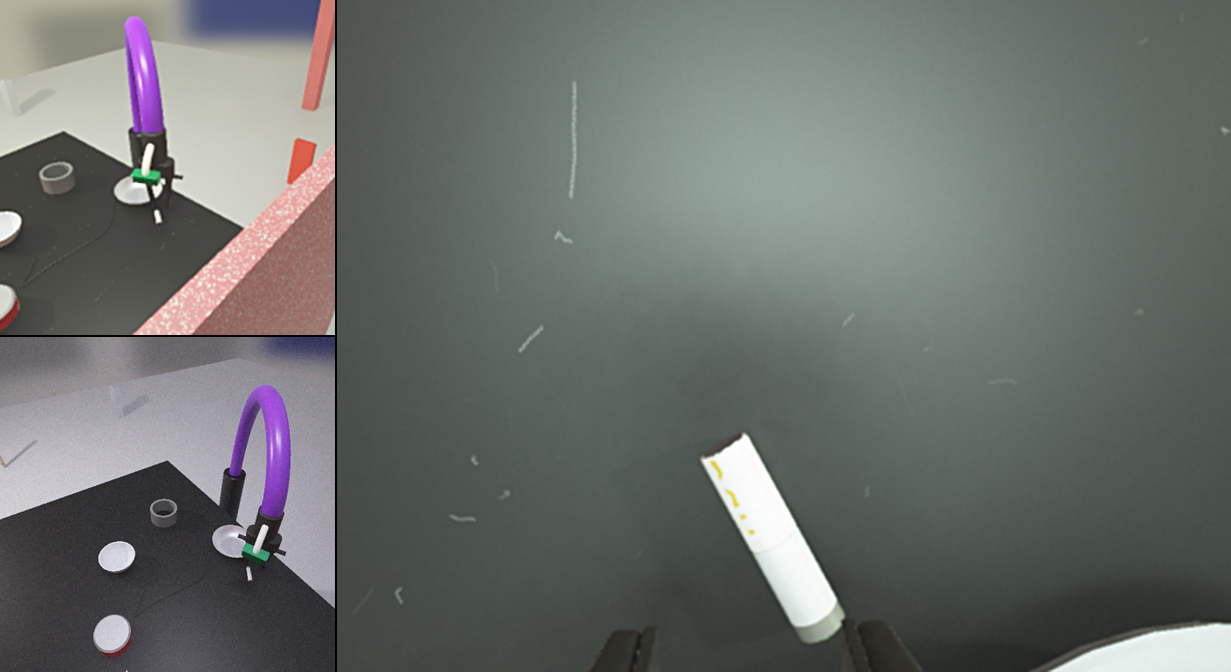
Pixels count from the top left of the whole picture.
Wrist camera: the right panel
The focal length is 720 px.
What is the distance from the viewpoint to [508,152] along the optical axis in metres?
0.145

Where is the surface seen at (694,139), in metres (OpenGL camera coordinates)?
(-0.018, 0.040, -0.147)

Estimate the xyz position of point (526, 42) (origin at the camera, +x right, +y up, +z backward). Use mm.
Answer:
(-53, 60, -143)

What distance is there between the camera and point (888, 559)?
0.159 meters

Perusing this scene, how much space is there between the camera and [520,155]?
0.145 metres

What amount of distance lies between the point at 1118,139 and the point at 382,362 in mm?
160

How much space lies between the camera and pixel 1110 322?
15.6 cm

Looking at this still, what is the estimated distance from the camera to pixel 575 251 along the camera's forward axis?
5.83 inches

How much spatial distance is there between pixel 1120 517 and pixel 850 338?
0.070 metres

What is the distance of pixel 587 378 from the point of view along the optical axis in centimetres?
15.1

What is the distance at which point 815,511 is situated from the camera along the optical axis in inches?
6.17

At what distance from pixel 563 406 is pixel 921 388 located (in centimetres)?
7.6

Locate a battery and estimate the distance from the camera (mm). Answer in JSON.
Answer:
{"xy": [773, 537], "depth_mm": 146}

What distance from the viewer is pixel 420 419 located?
0.492 feet
